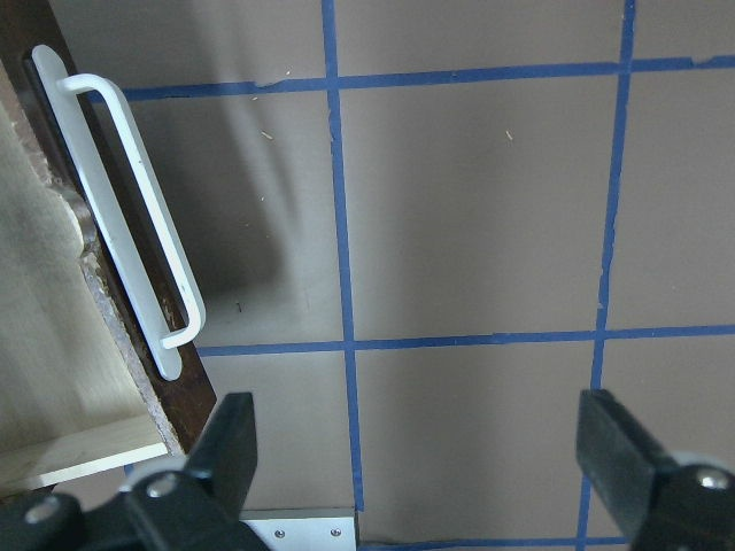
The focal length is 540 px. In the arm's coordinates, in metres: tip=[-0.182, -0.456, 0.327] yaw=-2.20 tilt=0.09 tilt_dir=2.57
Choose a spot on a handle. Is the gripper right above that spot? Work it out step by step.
Handle: pixel (126, 218)
Spot straight below the gripper: (396, 210)
Error right in the picture: about -0.163 m
Error up in the picture: about 0.025 m
Picture right, in the arm's axes = (cos(yaw), sin(yaw)) = (cos(-2.20), sin(-2.20)) = (-0.589, -0.808)
Picture up, in the arm's axes = (-sin(yaw), cos(yaw)) = (0.808, -0.589)
Move = error right * picture right + error up * picture up = -0.163 * (-0.589, -0.808) + 0.025 * (0.808, -0.589) = (0.116, 0.117) m
New position = tip + move = (-0.182, -0.456) + (0.116, 0.117) = (-0.066, -0.339) m
Distance to move = sqrt(0.116^2 + 0.117^2) = 0.165 m
Lined up (within 0.02 m)? 0.165 >= 0.02, so no
